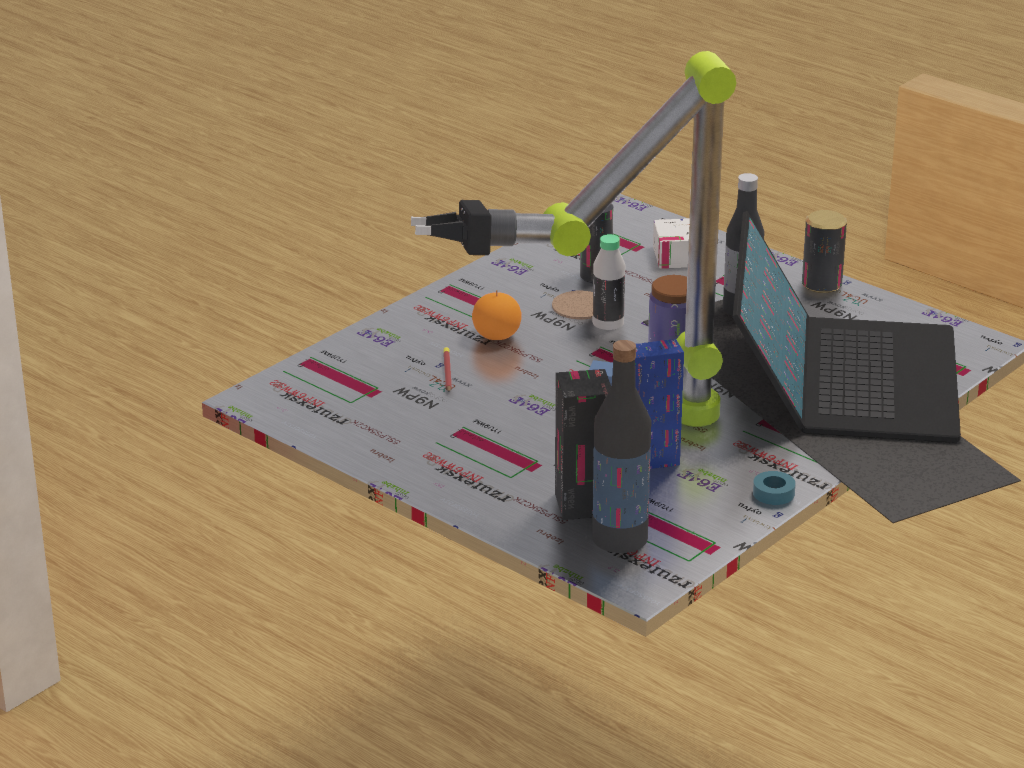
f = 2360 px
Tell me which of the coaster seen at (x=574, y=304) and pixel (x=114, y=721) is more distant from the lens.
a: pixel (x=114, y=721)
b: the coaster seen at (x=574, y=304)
a
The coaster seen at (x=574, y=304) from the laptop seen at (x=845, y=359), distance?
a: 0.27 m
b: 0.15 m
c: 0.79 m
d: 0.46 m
d
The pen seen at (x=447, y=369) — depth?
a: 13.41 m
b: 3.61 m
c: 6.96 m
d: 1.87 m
b
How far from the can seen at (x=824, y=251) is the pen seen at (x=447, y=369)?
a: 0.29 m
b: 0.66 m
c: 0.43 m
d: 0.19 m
b
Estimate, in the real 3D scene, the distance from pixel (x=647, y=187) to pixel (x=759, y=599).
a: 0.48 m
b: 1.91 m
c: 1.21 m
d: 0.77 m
b
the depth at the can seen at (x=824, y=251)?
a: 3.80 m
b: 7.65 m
a
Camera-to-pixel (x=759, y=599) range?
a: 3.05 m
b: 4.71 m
b
